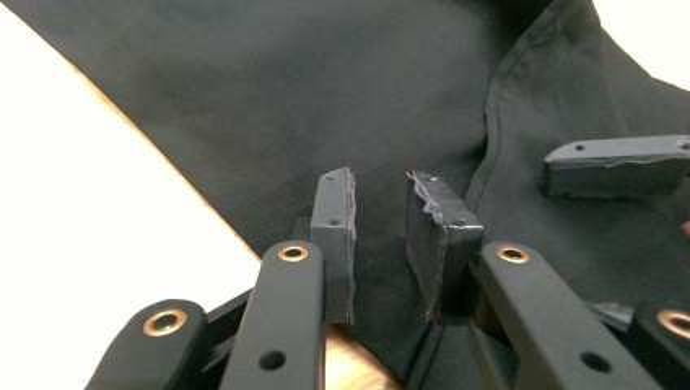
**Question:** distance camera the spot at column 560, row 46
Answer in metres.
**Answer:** 0.176 metres.

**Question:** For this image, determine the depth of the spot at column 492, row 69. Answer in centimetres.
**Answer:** 16.4 centimetres.

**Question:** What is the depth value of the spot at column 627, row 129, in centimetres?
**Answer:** 16.9 centimetres.

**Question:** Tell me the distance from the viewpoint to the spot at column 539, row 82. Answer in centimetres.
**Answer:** 16.8 centimetres.

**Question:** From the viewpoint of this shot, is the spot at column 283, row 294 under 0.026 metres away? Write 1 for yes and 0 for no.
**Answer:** 0

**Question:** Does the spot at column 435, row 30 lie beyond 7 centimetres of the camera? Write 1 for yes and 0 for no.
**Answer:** 1

